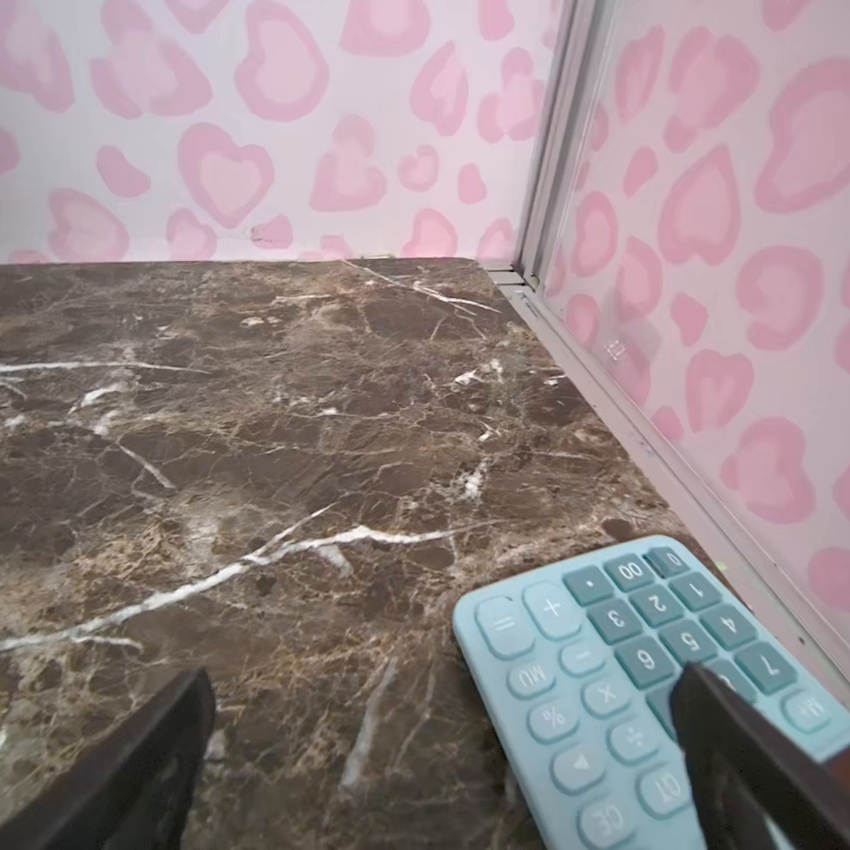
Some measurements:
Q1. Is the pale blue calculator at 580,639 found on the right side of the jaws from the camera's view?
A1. yes

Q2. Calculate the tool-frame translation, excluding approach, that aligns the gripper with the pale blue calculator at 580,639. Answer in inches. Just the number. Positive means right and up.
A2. (2.1, -2.5)

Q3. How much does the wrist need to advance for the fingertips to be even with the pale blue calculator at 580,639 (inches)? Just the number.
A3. 2.7

